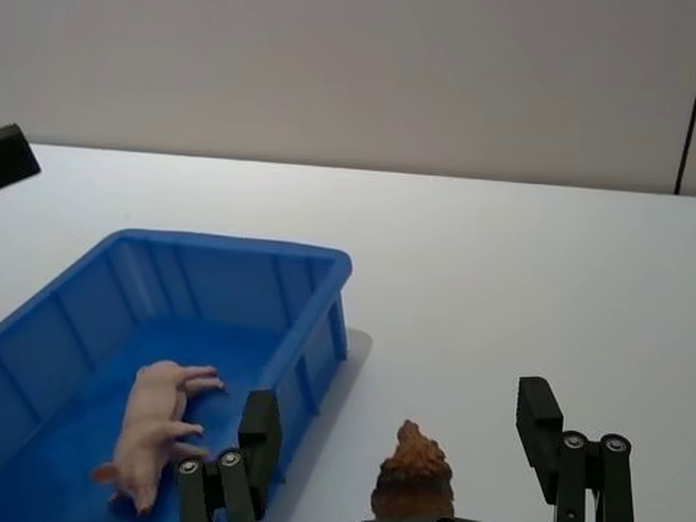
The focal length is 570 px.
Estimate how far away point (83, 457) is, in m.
0.322
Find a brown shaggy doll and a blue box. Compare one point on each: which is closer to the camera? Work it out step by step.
Brown shaggy doll: at (413, 476), depth ≈ 22.5 cm
Blue box: at (232, 289), depth ≈ 38.7 cm
Compare the depths: 22.5 < 38.7
Closer to the camera: brown shaggy doll
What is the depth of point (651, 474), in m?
0.290
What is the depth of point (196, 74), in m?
0.617
